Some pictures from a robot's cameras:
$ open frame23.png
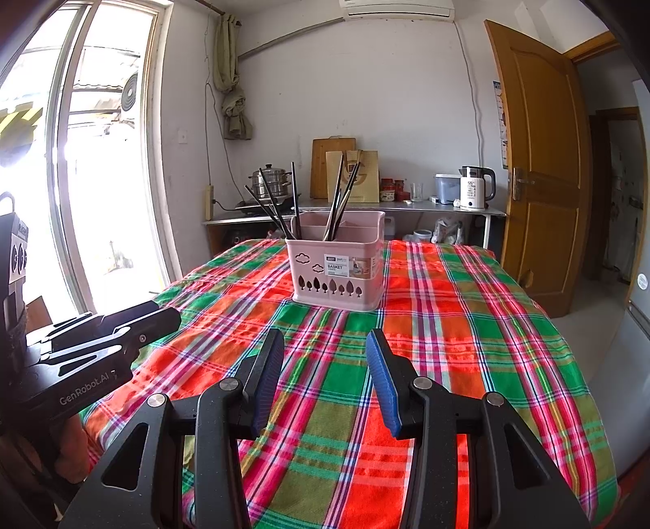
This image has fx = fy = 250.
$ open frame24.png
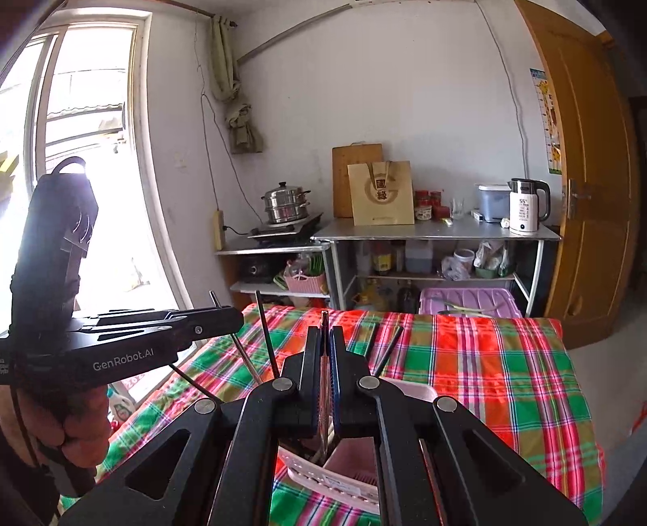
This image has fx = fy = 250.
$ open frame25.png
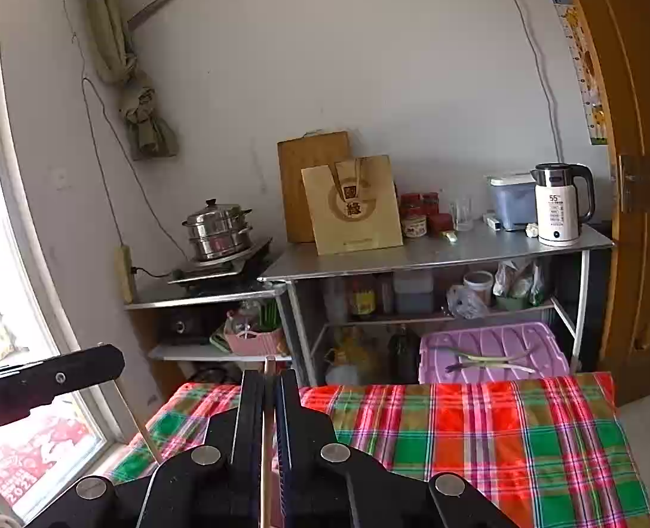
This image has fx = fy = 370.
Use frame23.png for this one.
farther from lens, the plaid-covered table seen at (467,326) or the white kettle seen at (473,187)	the white kettle
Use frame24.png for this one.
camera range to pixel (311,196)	157 centimetres
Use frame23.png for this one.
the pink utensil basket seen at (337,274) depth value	38 centimetres
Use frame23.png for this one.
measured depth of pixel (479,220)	140 centimetres
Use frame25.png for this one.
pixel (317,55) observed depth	137 centimetres
